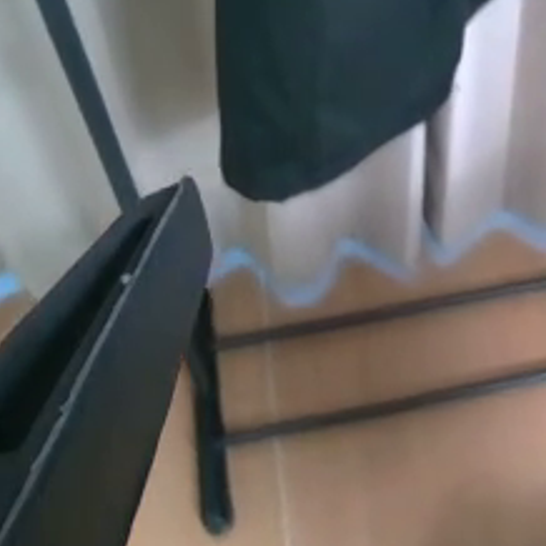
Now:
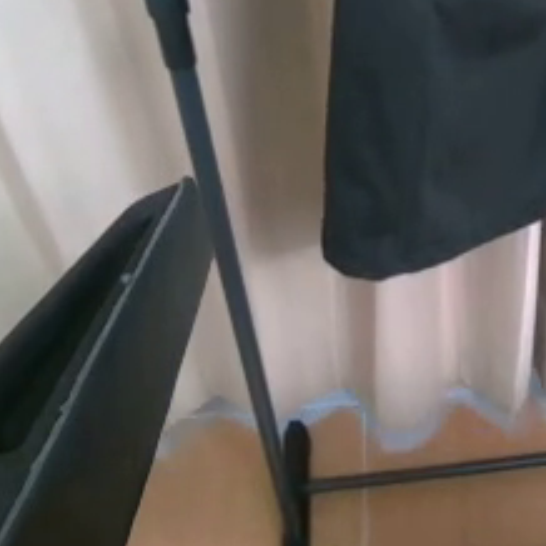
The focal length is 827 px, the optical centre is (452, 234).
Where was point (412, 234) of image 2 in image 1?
[311, 156]
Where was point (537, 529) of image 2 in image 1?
[430, 368]
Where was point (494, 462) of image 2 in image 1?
[388, 308]
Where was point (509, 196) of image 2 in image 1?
[398, 102]
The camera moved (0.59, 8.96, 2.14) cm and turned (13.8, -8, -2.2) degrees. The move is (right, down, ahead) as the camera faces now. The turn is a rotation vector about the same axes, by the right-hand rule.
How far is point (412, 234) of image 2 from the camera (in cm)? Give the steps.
Same point in image 1: (311, 156)
Lens distortion: small
With the camera's turn undone = (311, 156) rotated by (-13.8, 8, 2.2) degrees = (427, 353)
Parallax in y = 353 - 234 = 119 px
Pixels from centre = 353 - 234 = 119 px
Depth = (focal length * move down - pixels from centre * move ahead) / parallax = (827 * 8.96 - 119 * 2.14) / 119 = (7409.92 - 254.66) / 119 = 7155.26 / 119 = 60.1 cm
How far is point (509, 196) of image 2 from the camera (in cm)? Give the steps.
Same point in image 1: (398, 102)
Lens distortion: small
With the camera's turn undone = (398, 102) rotated by (-13.8, 8, 2.2) degrees = (515, 303)
Parallax in y = 303 - 196 = 107 px
Pixels from centre = 303 - 234 = 69 px
Depth = (focal length * move down - pixels from centre * move ahead) / parallax = (827 * 8.96 - 69 * 2.14) / 107 = (7409.92 - 147.66) / 107 = 7262.26 / 107 = 67.9 cm
